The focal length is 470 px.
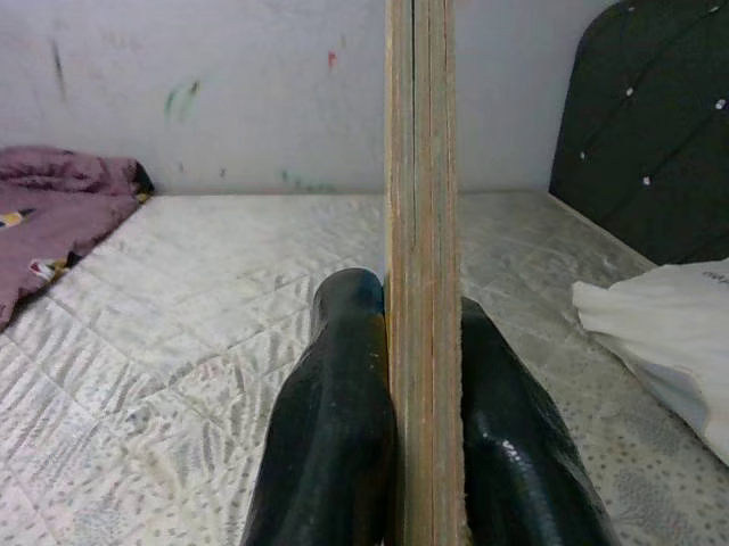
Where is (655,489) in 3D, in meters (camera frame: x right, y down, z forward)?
(0.331, 0.251, 0.530)

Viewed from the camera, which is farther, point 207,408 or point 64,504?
point 207,408

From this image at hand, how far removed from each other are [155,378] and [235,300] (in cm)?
22.5

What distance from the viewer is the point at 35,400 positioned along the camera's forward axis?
63.0 cm

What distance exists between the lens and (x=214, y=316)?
817 mm

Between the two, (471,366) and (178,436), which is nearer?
(471,366)

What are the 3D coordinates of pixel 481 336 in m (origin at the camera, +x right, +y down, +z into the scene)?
(0.019, 0.011, 0.077)

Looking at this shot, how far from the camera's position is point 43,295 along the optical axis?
0.871 metres

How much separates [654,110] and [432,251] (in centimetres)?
120.4

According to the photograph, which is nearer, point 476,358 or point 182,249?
point 476,358

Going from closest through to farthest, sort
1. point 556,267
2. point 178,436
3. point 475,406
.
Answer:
point 475,406
point 178,436
point 556,267

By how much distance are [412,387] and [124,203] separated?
4.456 ft

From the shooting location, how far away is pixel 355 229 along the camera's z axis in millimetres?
1185

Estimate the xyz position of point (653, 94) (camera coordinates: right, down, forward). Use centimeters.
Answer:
(64.0, -39.6, 103.4)

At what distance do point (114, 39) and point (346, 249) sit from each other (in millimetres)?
854

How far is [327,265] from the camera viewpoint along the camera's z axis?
997 millimetres

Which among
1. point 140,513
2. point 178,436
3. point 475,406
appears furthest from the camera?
point 178,436

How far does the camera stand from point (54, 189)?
4.156 ft

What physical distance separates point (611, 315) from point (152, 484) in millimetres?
682

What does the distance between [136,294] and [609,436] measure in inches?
32.46

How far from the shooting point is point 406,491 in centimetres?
6.4

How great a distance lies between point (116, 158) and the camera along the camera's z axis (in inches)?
50.74

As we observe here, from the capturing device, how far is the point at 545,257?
1068 millimetres
